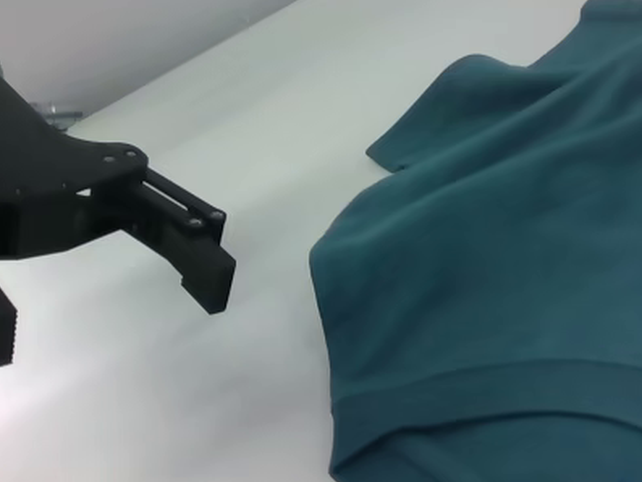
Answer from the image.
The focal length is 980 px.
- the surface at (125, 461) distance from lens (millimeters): 404
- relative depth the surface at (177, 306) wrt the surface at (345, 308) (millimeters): 70
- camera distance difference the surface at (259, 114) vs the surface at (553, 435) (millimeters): 316
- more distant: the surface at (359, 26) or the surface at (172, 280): surface at (359, 26)
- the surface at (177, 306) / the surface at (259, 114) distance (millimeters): 193
